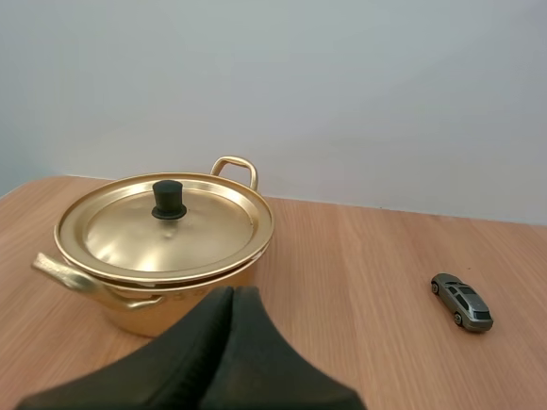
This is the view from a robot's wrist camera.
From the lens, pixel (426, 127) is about 17.6 inches away.
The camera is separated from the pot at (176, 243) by 10.3 inches.
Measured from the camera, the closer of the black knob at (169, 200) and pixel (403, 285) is the black knob at (169, 200).
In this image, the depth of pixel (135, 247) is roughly 10.1 inches.
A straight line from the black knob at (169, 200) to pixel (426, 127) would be 12.9 inches long.
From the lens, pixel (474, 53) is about 15.8 inches away.
